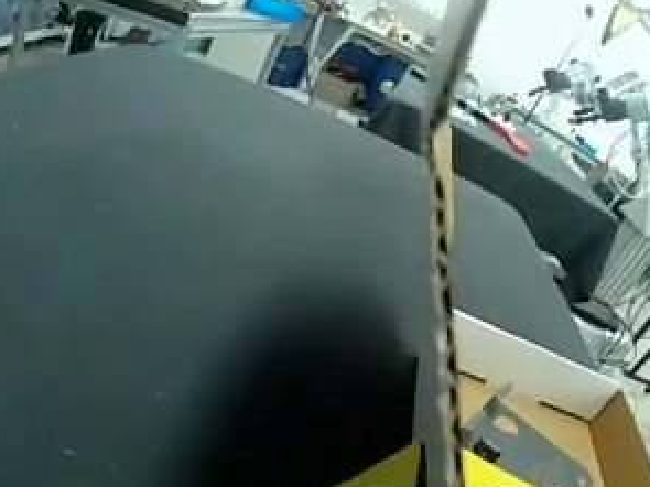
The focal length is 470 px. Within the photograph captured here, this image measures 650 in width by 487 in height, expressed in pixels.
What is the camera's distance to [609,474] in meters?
0.227

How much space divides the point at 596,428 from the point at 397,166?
1.403ft

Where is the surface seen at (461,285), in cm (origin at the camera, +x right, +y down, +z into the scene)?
(11.9, 3.6, 39.3)

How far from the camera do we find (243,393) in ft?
0.704

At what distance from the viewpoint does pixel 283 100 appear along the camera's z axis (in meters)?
0.667

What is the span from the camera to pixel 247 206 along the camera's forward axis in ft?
1.212

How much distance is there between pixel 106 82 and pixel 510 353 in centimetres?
50.9

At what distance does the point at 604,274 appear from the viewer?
176.8 centimetres

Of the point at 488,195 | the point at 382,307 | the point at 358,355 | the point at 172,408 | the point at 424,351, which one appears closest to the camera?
the point at 172,408

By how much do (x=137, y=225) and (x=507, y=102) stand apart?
400.7 cm

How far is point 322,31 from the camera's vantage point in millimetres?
4007

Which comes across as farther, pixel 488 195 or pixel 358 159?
pixel 488 195

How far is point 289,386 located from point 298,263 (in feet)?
0.379

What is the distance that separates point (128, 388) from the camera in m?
0.191

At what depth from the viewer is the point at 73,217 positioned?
27.5cm

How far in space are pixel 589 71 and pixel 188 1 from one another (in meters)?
1.823

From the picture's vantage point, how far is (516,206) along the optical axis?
3.734 ft

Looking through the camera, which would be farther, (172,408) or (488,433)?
(488,433)

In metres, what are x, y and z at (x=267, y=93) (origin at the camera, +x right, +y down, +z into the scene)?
(-0.093, -0.224, 0.674)

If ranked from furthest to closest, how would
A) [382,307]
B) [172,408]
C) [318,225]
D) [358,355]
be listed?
[318,225]
[382,307]
[358,355]
[172,408]

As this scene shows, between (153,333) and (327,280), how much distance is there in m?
0.135

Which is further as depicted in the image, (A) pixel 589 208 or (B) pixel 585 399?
(A) pixel 589 208

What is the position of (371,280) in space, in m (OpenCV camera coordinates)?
(0.034, 0.028, 0.344)
